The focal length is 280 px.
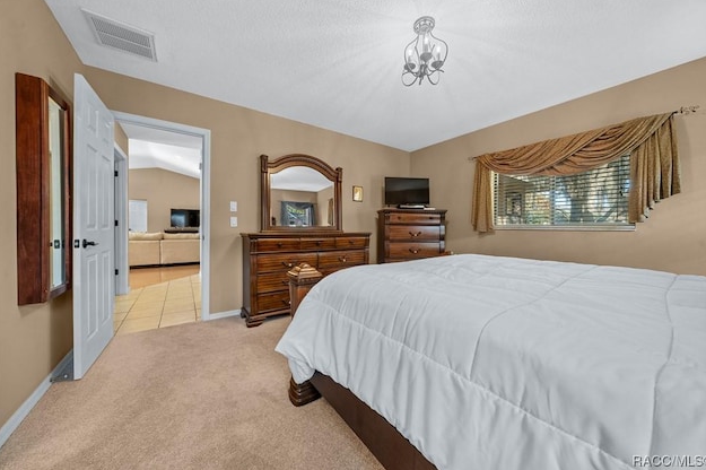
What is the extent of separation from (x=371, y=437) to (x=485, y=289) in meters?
0.79

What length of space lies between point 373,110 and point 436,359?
305cm

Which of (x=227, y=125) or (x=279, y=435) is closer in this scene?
(x=279, y=435)

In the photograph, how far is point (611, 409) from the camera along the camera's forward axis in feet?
1.70

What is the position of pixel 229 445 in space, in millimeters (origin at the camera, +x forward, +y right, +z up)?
(1309, -579, -995)

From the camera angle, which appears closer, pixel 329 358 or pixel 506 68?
pixel 329 358

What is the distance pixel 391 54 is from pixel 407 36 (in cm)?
23

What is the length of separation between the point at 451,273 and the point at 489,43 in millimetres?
1834

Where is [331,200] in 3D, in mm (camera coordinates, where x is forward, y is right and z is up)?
(3873, -296, 485)

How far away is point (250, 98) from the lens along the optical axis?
3.01 metres

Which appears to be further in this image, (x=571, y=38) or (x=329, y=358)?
(x=571, y=38)

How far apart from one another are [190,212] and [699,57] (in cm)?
1124

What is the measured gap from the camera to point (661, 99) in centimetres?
237

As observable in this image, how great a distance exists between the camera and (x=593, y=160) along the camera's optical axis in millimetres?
2670

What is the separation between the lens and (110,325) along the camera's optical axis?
8.02ft

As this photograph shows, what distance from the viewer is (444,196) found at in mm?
4186

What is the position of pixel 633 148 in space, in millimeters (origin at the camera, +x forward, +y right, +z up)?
(2467, 2538, 782)

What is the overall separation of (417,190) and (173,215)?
8.74m

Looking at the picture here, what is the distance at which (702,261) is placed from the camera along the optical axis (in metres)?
2.23

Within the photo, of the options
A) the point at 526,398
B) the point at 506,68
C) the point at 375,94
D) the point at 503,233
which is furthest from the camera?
the point at 503,233

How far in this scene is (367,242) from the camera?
372 cm

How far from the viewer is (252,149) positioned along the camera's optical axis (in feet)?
10.8

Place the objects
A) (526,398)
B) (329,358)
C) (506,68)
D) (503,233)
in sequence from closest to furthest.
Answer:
(526,398)
(329,358)
(506,68)
(503,233)
